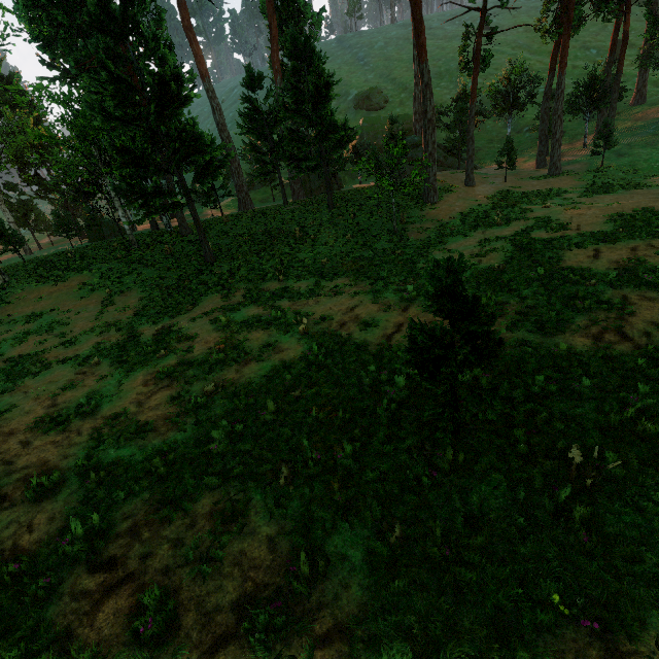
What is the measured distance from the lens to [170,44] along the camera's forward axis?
783 inches

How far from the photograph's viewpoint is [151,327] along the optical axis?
1596cm

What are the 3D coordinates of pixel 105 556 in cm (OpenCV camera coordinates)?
(-387, 392, 570)

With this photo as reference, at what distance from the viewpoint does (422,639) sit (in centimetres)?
391

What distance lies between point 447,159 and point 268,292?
31.8 meters

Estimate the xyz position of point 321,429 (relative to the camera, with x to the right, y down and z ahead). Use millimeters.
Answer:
(-174, 2261, 7422)

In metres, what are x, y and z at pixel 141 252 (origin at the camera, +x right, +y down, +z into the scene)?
(-13.86, -5.66, 24.30)

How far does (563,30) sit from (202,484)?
127ft

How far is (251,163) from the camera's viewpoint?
2041 inches

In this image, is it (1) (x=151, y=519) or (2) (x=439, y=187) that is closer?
(1) (x=151, y=519)

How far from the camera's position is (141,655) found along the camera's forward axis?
4.32 metres

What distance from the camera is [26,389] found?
1237cm

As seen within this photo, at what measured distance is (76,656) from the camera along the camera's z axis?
4332mm

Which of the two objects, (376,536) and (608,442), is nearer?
(376,536)

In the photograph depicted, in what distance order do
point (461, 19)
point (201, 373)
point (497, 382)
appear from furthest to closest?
point (461, 19)
point (201, 373)
point (497, 382)

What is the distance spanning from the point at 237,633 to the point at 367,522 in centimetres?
224

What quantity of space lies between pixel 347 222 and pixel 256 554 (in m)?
22.3

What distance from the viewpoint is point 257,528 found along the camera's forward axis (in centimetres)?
562

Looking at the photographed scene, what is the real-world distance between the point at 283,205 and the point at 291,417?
29218mm

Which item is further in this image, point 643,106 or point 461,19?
point 461,19

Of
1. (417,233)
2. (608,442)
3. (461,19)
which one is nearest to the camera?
(608,442)

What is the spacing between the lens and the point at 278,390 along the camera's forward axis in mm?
9203

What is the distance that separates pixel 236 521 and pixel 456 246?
56.6 feet
